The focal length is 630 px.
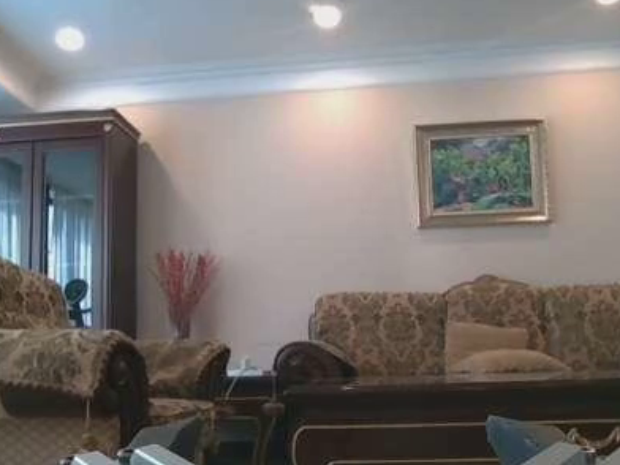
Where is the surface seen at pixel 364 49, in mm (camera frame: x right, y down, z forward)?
(347, -1157, 4074)

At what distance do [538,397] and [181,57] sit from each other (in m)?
3.294

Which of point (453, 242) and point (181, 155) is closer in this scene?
point (453, 242)

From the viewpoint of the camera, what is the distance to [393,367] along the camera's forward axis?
10.998 ft

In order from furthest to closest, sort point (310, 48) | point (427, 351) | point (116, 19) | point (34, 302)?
point (310, 48), point (116, 19), point (427, 351), point (34, 302)

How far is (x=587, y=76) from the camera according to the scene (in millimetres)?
3959

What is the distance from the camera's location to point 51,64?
4155 mm

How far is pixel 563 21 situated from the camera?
12.471ft

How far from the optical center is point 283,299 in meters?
3.864

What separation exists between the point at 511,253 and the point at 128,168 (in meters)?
2.446

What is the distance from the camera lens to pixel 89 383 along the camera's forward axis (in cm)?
140.2

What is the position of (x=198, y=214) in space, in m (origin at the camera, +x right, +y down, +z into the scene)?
(-0.718, -0.113, 4.045)

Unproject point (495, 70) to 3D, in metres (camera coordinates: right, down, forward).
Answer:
(1.176, -1.021, 4.031)

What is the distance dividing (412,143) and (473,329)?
1290 millimetres

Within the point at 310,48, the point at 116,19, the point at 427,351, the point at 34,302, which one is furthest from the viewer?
the point at 310,48

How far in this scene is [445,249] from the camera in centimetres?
382.9

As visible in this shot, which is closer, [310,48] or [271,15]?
[271,15]

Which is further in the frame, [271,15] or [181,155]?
[181,155]

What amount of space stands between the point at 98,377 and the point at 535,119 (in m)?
3.296

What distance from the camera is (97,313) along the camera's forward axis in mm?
3571

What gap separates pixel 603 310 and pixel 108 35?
325.9 cm

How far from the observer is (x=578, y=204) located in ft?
12.451

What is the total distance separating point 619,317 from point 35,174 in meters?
3.425
